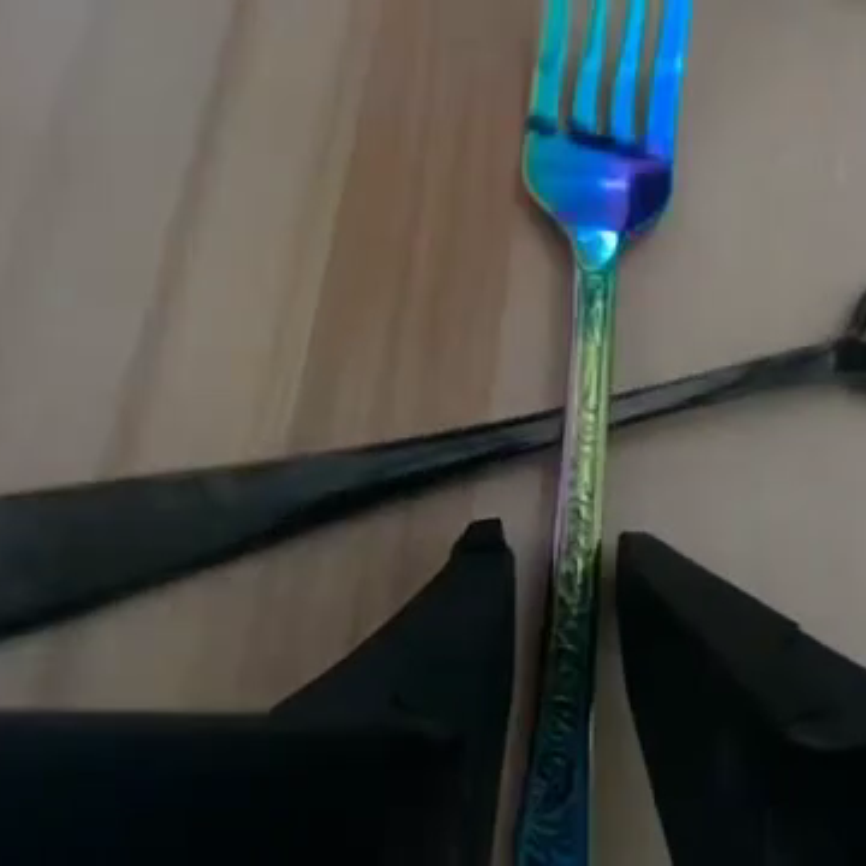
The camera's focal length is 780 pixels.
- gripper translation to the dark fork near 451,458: Left by 2 cm, then up by 2 cm, then back by 0 cm.
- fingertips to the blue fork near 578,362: 3 cm.
